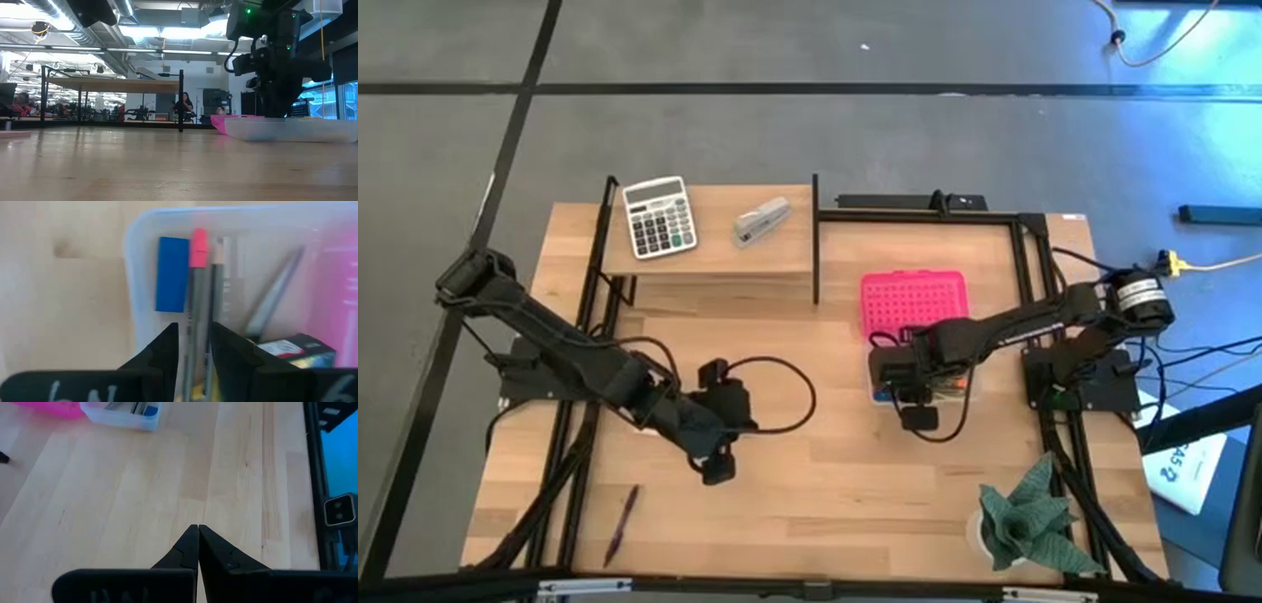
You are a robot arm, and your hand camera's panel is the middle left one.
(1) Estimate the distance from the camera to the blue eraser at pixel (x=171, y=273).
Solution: Approximately 119 millimeters.
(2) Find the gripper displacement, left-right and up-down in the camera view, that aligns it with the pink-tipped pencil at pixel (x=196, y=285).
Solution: 2 millimeters right / 24 millimeters up.
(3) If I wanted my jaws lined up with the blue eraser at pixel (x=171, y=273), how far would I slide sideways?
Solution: 15 millimeters left.
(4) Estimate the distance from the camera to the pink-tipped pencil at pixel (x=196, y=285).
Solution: Approximately 118 millimeters.
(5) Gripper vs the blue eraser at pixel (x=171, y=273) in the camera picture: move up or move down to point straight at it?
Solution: Up.
